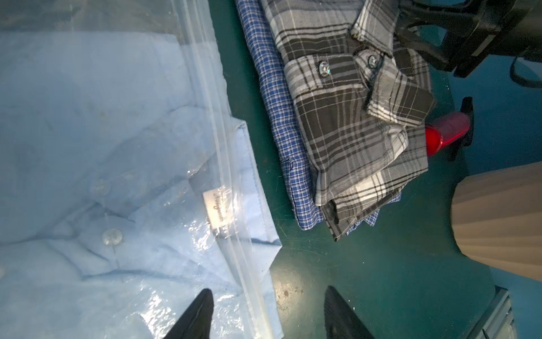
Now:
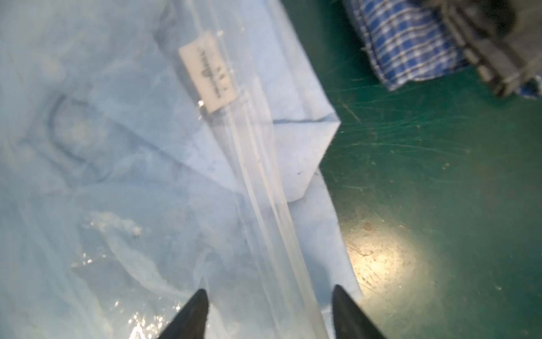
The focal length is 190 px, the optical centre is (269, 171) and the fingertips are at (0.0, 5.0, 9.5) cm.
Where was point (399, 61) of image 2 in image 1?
[304, 214]
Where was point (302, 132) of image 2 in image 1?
[265, 249]
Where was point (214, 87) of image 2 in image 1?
[219, 215]
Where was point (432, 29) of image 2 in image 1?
[316, 207]
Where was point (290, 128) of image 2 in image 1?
[259, 245]
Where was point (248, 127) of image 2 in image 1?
[238, 241]
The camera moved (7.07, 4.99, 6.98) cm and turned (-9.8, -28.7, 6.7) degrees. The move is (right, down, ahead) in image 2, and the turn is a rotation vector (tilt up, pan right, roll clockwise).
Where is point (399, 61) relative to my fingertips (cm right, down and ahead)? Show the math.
Same point in image 1: (304, 214)
Lens distortion: small, but non-square pixels can throw off triangulation
Depth: about 8.3 cm
Right of the camera: about 5.7 cm
Down from the camera: about -4.5 cm
Offset = (right, down, depth) - fingertips = (5.7, -4.5, 8.3) - (0.0, 5.0, 9.5) = (5.7, -9.5, -1.2) cm
If I closed now, would that point be between the fingertips? no
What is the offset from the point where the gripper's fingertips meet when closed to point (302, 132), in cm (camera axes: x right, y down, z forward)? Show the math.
Same point in image 1: (265, 249)
Lens distortion: small, but non-square pixels can throw off triangulation
Depth: about 9.3 cm
Right of the camera = (x - centre x) * depth / focal length = (302 - 269) * 9.3 / 190 = 1.6 cm
Down from the camera = (y - centre y) * depth / focal length = (132 - 171) * 9.3 / 190 = -1.9 cm
Offset = (right, down, depth) - fingertips = (1.6, -1.9, 9.3) - (0.0, 5.0, 9.5) = (1.6, -6.9, -0.2) cm
If I closed now, would that point be between the fingertips? no
